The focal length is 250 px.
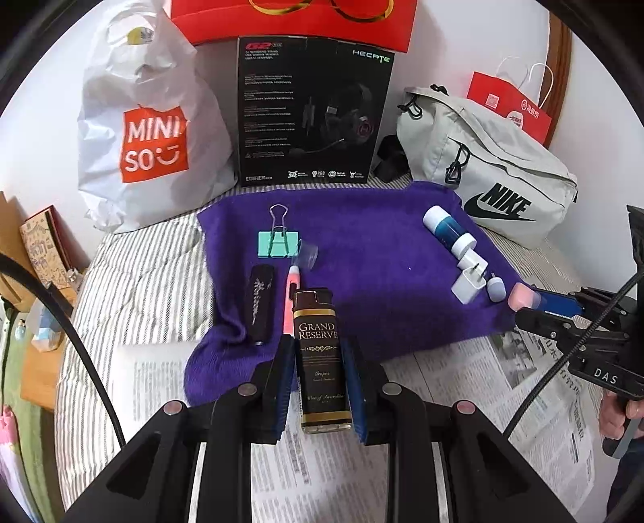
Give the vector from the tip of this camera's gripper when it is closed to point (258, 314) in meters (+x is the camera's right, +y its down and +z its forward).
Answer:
(-0.049, -0.005, 0.070)

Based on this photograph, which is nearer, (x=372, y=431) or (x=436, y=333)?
(x=372, y=431)

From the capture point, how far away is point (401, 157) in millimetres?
411

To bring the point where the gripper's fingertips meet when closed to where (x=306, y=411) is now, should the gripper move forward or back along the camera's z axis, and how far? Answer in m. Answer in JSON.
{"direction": "back", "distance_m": 0.031}

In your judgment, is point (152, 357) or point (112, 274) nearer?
point (152, 357)

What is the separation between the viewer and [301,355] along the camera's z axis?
11.5 centimetres

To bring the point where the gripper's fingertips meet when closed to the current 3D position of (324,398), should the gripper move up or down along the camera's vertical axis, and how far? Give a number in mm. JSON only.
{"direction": "down", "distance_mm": 19}

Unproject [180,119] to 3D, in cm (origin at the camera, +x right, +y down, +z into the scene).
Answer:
(-13.8, -16.2, 18.2)

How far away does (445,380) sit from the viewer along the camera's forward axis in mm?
188

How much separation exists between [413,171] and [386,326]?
31.0 cm

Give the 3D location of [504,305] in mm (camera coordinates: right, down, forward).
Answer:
(194, 27, 202)

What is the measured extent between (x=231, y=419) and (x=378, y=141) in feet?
1.65

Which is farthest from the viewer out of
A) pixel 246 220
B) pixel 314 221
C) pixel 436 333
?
pixel 314 221

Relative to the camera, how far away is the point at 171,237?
27.5 cm

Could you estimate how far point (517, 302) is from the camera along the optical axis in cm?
15.2

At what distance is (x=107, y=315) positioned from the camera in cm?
19.3

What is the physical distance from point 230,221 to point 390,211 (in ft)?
0.69

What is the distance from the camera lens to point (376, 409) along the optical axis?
7.2 cm

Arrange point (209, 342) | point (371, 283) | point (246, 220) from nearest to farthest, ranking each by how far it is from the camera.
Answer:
1. point (209, 342)
2. point (371, 283)
3. point (246, 220)

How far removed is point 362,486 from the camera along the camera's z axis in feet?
0.42

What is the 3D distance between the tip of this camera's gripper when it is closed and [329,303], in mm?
23

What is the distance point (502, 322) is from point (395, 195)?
0.22 m

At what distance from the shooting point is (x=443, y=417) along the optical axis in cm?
6.6

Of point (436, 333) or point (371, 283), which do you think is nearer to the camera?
point (436, 333)

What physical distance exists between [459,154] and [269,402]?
1.256 ft

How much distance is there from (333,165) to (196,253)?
0.800 feet

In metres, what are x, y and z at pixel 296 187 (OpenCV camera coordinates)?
(-0.034, -0.144, 0.367)
